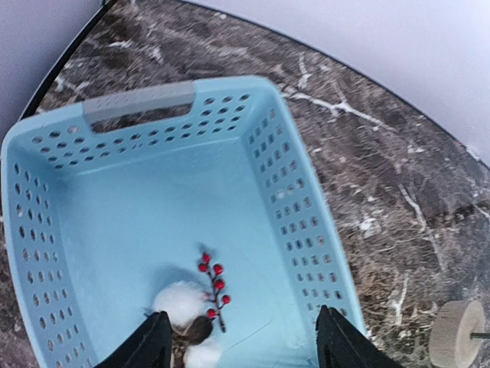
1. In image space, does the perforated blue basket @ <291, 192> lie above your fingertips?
yes
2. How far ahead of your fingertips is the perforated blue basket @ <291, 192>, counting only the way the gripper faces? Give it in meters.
0.125 meters
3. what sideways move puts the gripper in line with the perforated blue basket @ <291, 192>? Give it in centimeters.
right 3.9 centimeters
